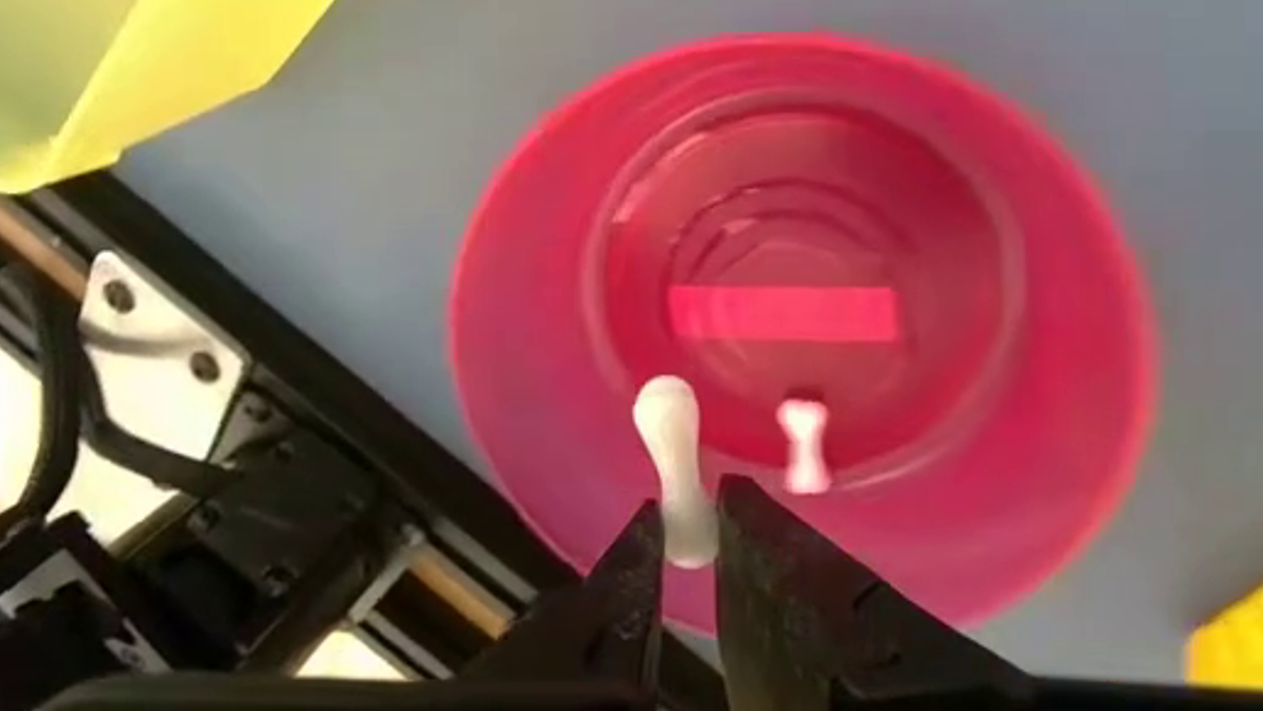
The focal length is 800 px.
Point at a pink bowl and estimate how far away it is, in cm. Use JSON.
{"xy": [1018, 253], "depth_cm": 15.4}
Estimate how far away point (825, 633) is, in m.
0.064
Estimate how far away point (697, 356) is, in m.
0.189
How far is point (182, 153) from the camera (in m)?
0.218
